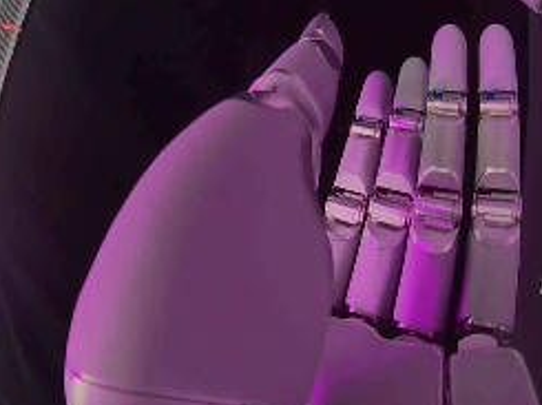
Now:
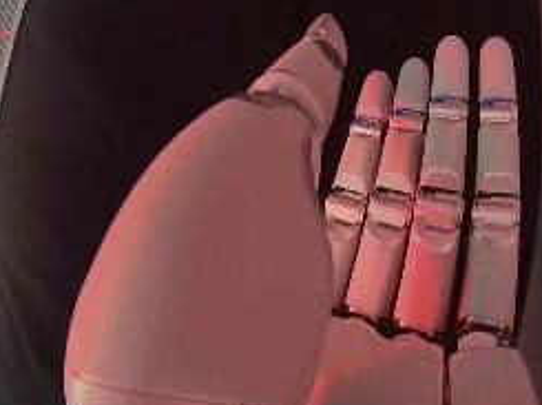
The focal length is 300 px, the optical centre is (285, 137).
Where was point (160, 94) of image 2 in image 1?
[159, 112]
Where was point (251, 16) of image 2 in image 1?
[252, 48]
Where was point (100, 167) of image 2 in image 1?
[97, 174]
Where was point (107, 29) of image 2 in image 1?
[111, 38]
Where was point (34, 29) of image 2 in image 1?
[39, 25]
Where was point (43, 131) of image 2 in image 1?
[42, 129]
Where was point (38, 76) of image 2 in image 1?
[41, 73]
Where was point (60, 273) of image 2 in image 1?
[51, 271]
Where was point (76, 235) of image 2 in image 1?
[69, 237]
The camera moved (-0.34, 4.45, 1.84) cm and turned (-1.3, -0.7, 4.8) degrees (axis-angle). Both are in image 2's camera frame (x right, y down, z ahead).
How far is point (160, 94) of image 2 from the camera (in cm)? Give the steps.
Match in image 1: (159, 112)
Lens distortion: too large to triangulate
Estimated depth ≈ 69.6 cm
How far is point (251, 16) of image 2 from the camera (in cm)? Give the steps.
Match in image 1: (252, 48)
Lens distortion: too large to triangulate
Estimated depth ≈ 64.5 cm
